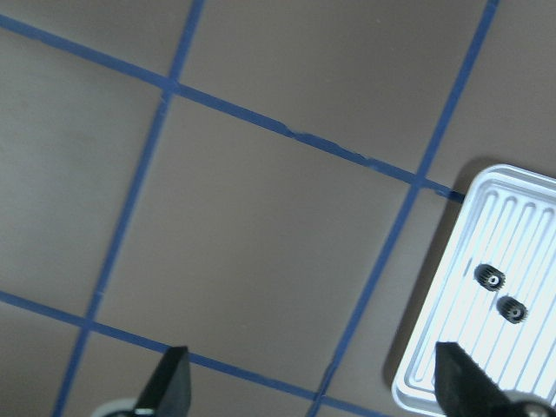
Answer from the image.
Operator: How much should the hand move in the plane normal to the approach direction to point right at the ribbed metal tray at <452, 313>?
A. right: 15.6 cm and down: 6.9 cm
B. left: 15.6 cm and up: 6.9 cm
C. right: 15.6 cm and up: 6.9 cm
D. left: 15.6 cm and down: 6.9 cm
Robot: A. right: 15.6 cm and down: 6.9 cm
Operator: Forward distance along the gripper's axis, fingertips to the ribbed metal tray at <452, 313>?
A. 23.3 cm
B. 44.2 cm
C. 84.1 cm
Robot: A. 23.3 cm
